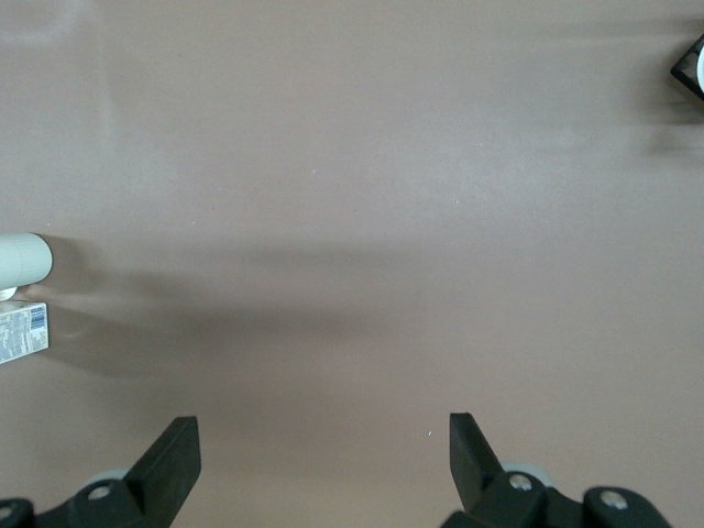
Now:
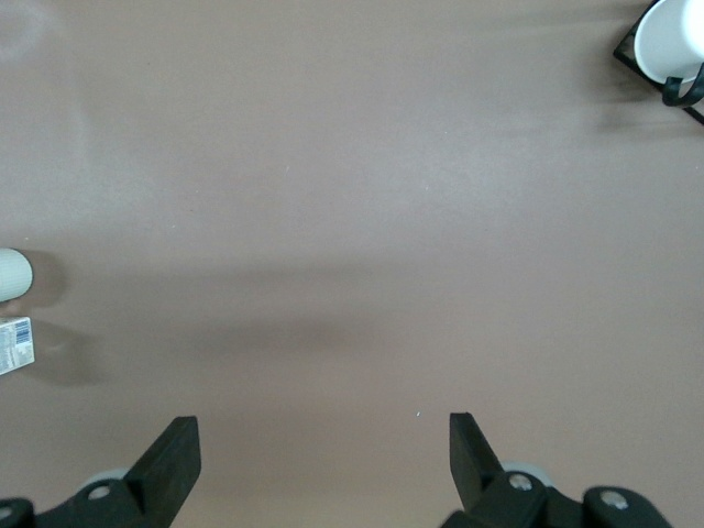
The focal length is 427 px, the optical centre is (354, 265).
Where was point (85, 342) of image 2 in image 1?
[100, 332]
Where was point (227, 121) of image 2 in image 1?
[255, 119]
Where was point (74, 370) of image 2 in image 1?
[87, 358]
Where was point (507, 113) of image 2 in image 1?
[549, 129]
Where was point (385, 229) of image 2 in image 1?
[410, 241]
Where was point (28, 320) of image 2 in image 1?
[44, 306]
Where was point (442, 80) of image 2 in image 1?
[482, 90]
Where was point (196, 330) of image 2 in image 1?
[210, 329]
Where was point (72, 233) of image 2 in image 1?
[93, 222]
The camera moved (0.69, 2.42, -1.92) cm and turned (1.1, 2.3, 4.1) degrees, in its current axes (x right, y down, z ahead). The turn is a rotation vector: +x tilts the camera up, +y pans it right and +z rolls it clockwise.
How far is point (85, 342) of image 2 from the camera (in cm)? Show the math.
Match in image 1: (100, 332)
Lens distortion: small
Without the rotation = (100, 332) rotated by (-1.1, -2.3, -4.1) degrees = (81, 361)
Shift in y = 361 - 342 = 19 px
Pixels from centre = 361 - 265 = 96 px
Depth = (focal length * move down - pixels from centre * move ahead) / shift = (427 * 2.42 - 96 * (-1.92)) / 19 = (1033.34 - (-184.32)) / 19 = 1217.66 / 19 = 64.1 cm
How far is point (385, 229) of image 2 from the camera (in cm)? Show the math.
Match in image 1: (410, 241)
Lens distortion: small
Without the rotation = (410, 241) rotated by (-1.1, -2.3, -4.1) degrees = (391, 246)
Shift in y = 246 - 229 = 17 px
Pixels from centre = 246 - 265 = -19 px
Depth = (focal length * move down - pixels from centre * move ahead) / shift = (427 * 2.42 - (-19) * (-1.92)) / 17 = (1033.34 - 36.48) / 17 = 996.86 / 17 = 58.6 cm
